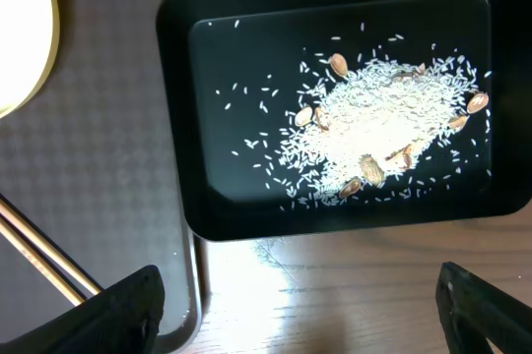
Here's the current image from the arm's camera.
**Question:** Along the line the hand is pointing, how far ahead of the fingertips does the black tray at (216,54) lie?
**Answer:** 8.2in.

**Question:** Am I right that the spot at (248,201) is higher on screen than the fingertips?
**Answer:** Yep.

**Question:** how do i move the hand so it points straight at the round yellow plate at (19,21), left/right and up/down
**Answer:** Left 8.8in, up 3.1in.

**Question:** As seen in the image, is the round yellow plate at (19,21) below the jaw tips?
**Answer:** Nope.

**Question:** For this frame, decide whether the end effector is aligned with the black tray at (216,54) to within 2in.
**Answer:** Nope.

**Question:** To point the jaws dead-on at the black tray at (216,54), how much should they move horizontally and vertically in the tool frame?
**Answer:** Left 2.6in, up 2.1in.

